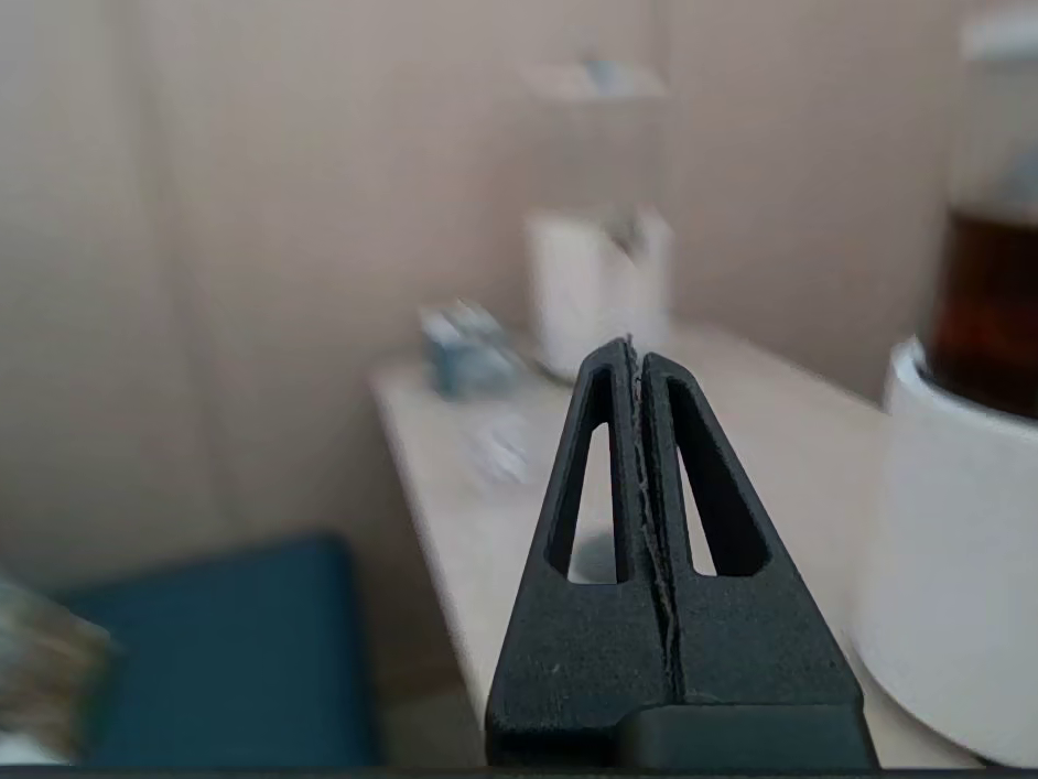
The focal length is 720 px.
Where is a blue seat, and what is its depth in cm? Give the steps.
Pixel: (237, 682)
Endpoints: (108, 682), (361, 649)
Size in pixels = √((361 − 108)² + (682 − 649)²) = 255 px
Actual size ≈ 34.1 cm
Depth = focal length × actual size / size in pixels = 720 × 34.1 / 255 = 96.3 cm
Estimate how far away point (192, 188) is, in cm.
106.6
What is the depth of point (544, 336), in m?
1.16
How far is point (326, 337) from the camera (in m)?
1.23
